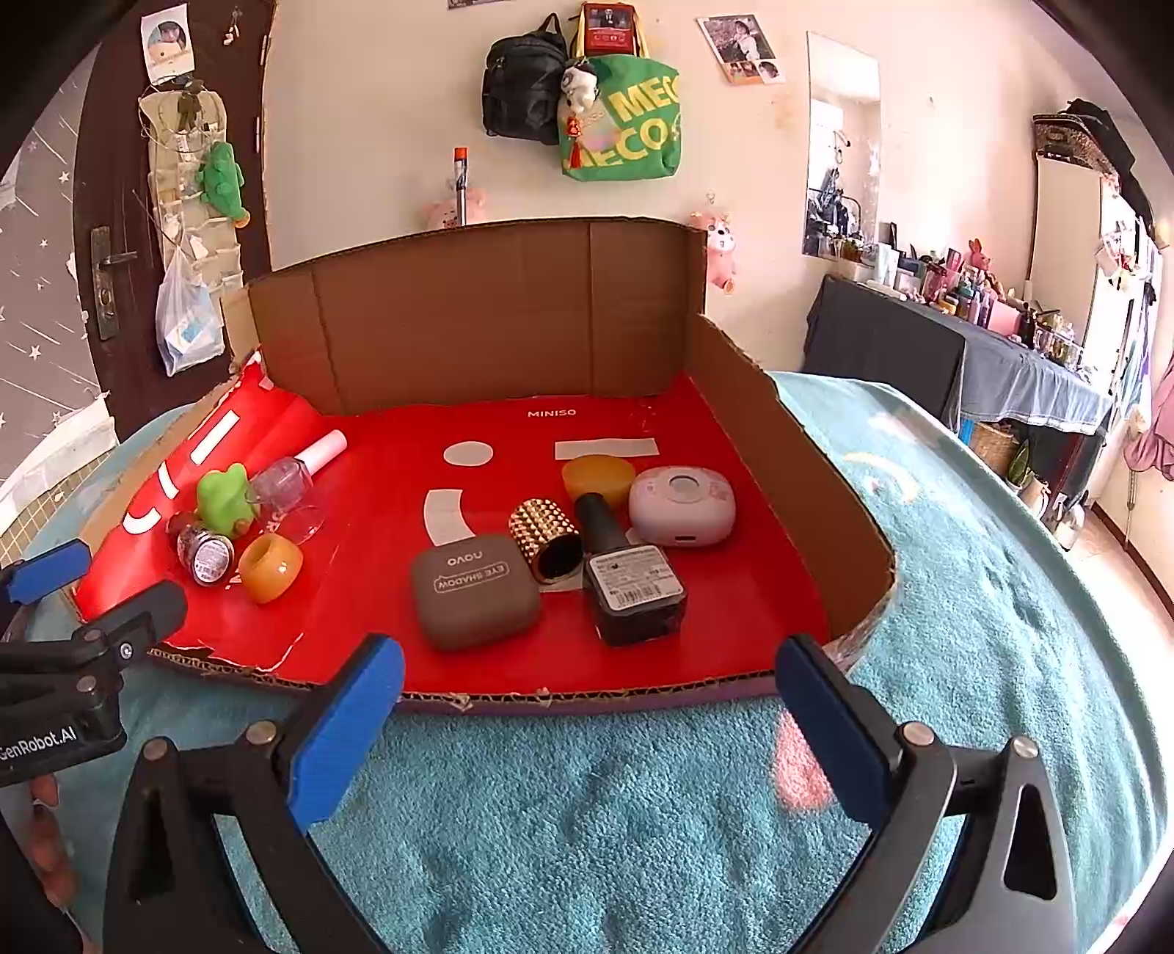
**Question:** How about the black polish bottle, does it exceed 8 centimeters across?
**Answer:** No.

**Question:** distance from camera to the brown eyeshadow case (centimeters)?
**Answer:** 16.5 centimeters.

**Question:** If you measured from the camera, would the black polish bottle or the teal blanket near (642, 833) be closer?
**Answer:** The teal blanket.

